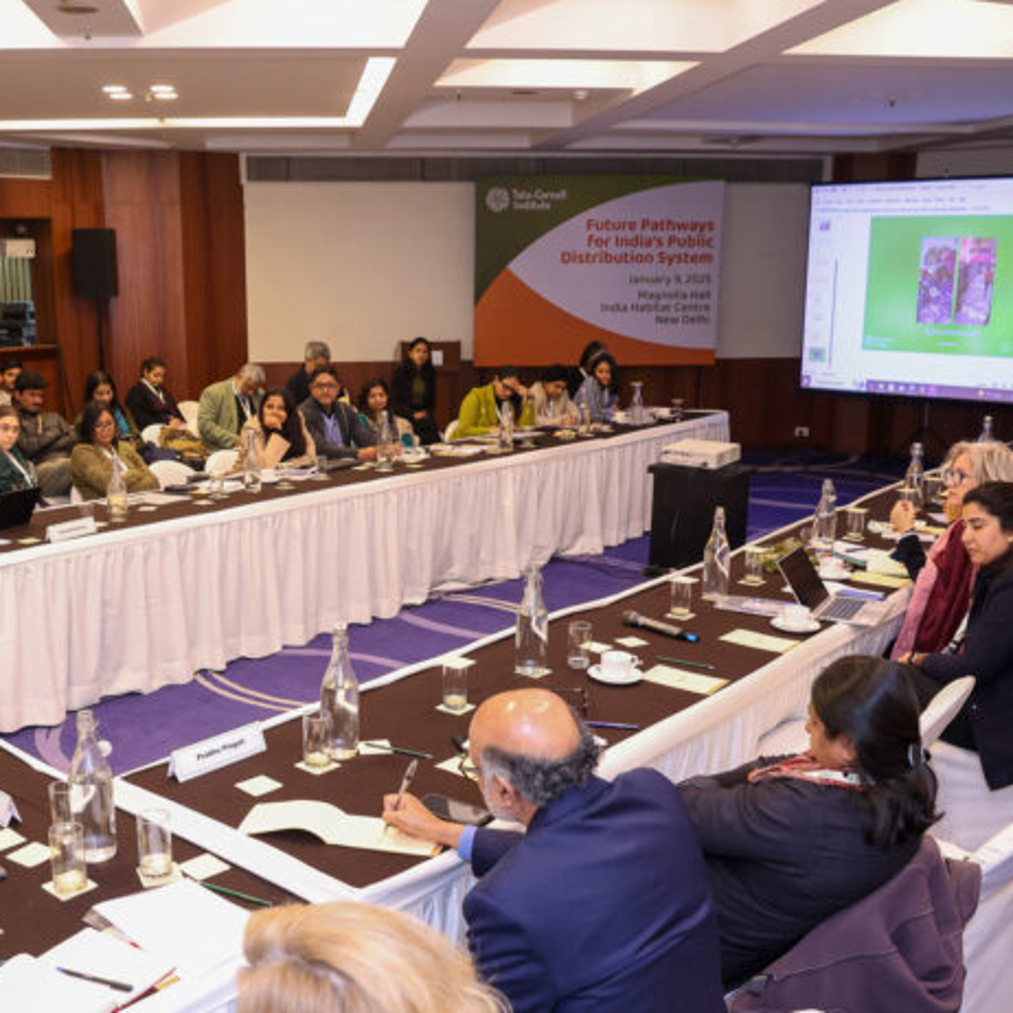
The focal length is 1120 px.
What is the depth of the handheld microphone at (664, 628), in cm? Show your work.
Opposite edges: (622, 616), (698, 638)
Real size across the view ≈ 25.5 cm
Size in the image = √((698 − 622)² + (638 − 616)²) = 79 px
Distance = focal length × real size ÷ size in the image = 1120 × 25.5 ÷ 79 = 361.5 cm
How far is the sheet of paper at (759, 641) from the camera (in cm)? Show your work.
Opposite edges: (718, 637), (800, 641)
Real size across the view ≈ 26.1 cm
Size in the image = √((800 − 718)² + (641 − 637)²) = 82 px
Distance = focal length × real size ÷ size in the image = 1120 × 26.1 ÷ 82 = 356.5 cm
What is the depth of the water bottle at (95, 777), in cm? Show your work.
Opposite edges: (85, 709), (97, 864)
Real size across the view ≈ 30.5 cm
Size in the image = √((97 − 85)² + (864 − 709)²) = 155 px
Distance = focal length × real size ÷ size in the image = 1120 × 30.5 ÷ 155 = 220.4 cm
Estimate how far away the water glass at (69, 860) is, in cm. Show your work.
Opposite edges: (57, 821), (71, 898)
Real size across the view ≈ 14.9 cm
Size in the image = √((71 − 57)² + (898 − 821)²) = 78 px
Distance = focal length × real size ÷ size in the image = 1120 × 14.9 ÷ 78 = 213.9 cm
